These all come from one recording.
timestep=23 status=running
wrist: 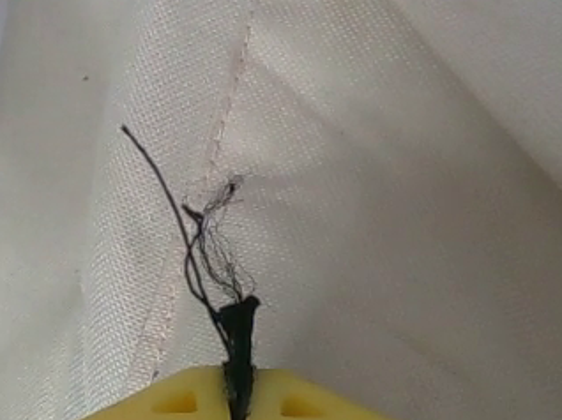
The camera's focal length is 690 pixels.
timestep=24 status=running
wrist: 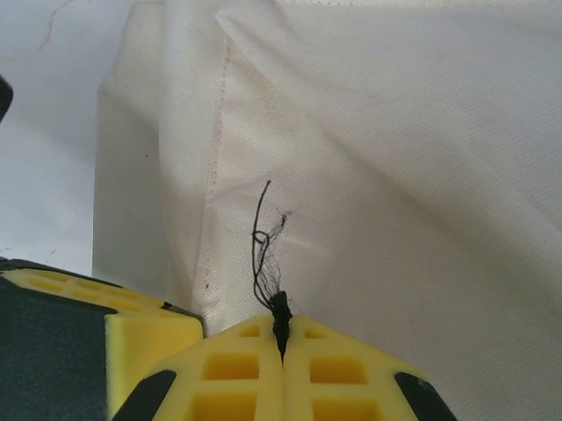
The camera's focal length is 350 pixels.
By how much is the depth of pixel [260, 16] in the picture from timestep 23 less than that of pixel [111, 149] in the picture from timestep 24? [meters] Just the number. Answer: 0.068
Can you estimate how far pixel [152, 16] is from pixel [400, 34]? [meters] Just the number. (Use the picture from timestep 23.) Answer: 0.059
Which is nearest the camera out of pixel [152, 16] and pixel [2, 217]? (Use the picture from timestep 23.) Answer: pixel [152, 16]
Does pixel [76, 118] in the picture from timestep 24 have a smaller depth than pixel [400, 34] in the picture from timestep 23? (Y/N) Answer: N.
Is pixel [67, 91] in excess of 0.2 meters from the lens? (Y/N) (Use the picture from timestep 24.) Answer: Y.
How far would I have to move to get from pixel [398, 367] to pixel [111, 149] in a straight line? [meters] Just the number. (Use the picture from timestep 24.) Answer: 0.226
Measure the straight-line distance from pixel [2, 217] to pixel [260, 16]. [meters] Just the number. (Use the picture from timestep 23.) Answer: 0.098
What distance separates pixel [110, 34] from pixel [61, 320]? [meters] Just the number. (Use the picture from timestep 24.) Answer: 0.224
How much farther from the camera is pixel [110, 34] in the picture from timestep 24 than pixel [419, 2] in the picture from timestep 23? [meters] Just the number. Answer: 0.084
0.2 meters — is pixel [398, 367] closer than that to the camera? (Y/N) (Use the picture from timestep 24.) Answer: Y.
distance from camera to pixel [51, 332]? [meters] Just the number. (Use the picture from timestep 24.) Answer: 0.090
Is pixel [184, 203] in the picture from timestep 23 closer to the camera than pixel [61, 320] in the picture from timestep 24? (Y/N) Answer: N.
